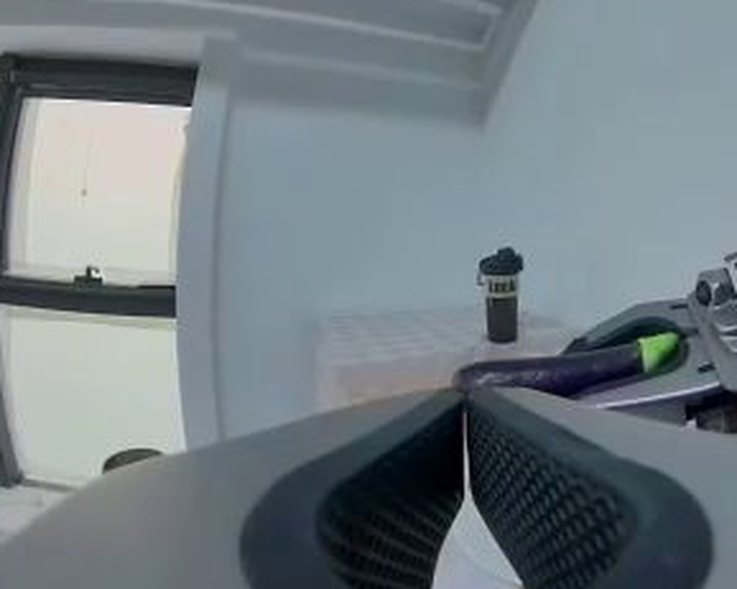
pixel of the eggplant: column 559, row 370
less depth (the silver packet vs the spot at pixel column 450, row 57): not visible
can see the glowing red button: 0
